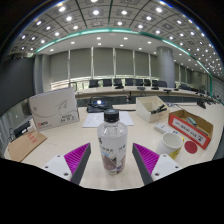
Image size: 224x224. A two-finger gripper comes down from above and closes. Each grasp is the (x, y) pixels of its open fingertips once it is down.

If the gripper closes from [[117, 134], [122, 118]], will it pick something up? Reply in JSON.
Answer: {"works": true}

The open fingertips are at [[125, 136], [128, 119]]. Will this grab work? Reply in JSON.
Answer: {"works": false, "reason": "misses"}

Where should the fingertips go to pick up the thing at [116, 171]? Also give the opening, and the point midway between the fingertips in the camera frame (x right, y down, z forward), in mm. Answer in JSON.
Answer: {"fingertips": [[92, 126], [130, 126]], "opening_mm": 80, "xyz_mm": [-4, 31, 176]}

